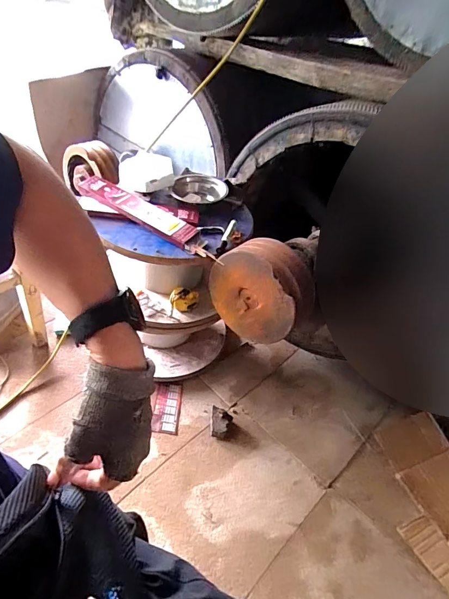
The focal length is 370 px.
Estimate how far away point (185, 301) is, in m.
0.913
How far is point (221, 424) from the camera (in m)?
0.935
